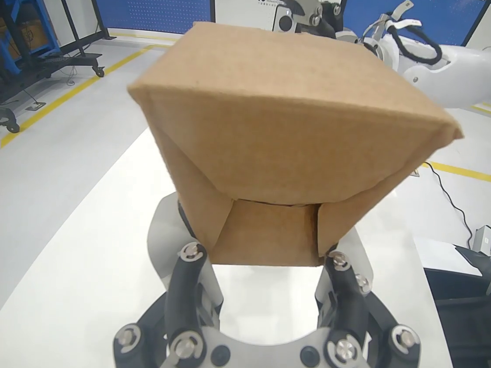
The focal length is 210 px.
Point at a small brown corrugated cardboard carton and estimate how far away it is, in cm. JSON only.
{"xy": [280, 137], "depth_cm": 5.3}
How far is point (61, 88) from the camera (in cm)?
170.7
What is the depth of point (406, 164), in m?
0.061
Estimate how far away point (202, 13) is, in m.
2.350
